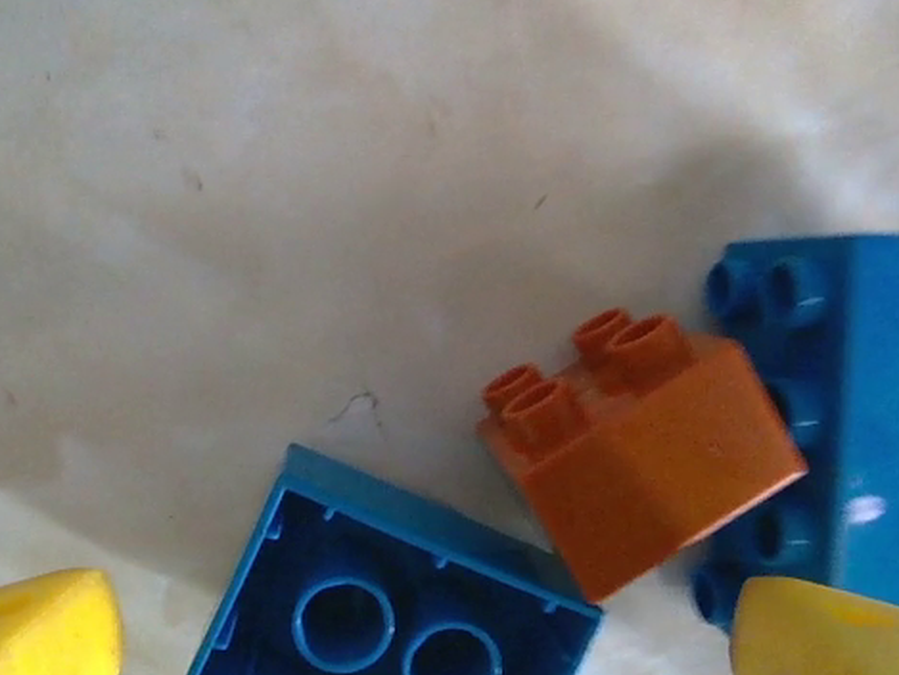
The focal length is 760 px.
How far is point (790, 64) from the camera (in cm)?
12.0
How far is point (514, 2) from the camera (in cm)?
11.5
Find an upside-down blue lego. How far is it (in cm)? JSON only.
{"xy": [397, 629], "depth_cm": 10.6}
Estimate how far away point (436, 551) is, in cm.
9.7
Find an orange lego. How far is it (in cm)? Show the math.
Location: (643, 445)
Endpoints: (528, 504), (750, 363)
Span in pixels = √((750 - 528)² + (504 - 363)²) = 263 px
True span ≈ 3.2 cm
Depth = focal length × true span / span in pixels = 760 × 3.2 / 263 = 9.2 cm
